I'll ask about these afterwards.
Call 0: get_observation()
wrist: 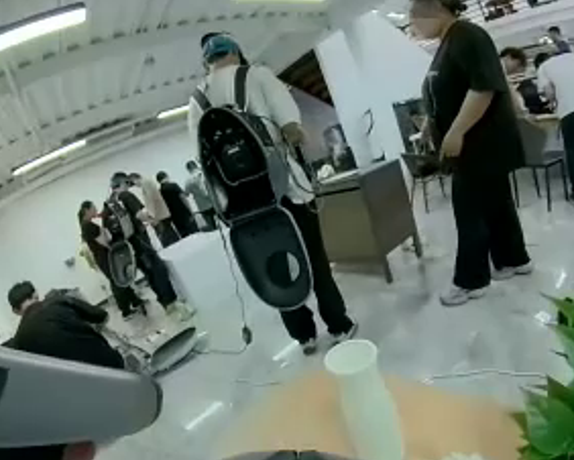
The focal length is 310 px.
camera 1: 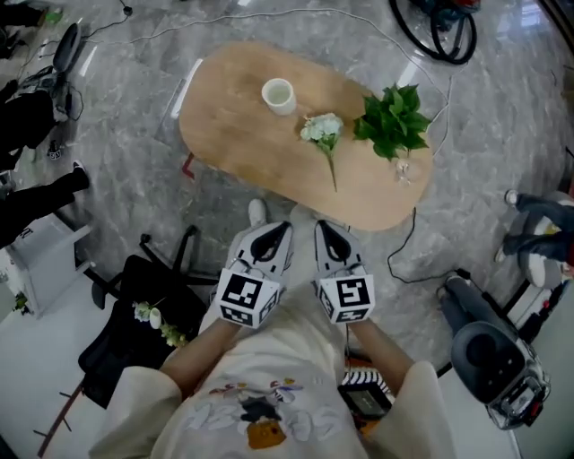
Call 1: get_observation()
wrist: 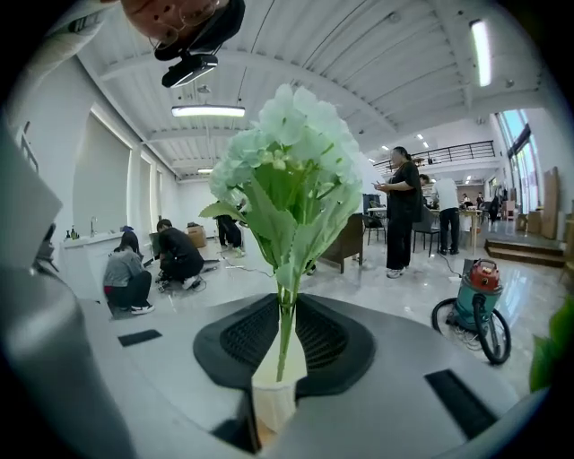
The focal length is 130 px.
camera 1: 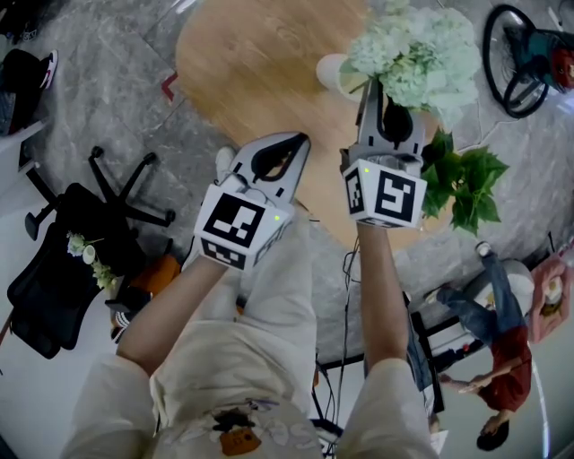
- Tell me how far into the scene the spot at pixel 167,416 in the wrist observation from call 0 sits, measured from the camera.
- Roughly 1.53 m.
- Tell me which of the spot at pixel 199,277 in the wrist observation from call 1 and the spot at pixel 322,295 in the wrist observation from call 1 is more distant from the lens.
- The farther one is the spot at pixel 199,277 in the wrist observation from call 1.
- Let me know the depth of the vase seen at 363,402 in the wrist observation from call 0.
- Its depth is about 0.40 m.
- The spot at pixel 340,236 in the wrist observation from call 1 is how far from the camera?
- The camera is 1.57 m from the spot at pixel 340,236 in the wrist observation from call 1.
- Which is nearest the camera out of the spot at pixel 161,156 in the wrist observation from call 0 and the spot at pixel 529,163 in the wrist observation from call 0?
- Pretty sure it's the spot at pixel 529,163 in the wrist observation from call 0.
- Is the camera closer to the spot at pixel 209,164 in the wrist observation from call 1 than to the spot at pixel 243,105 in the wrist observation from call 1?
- no
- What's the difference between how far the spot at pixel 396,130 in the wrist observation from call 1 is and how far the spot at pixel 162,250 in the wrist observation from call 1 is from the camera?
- by 1.08 m
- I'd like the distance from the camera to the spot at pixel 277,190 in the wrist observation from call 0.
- Its depth is about 1.32 m.
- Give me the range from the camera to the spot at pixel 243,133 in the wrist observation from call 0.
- 1.30 m or so.
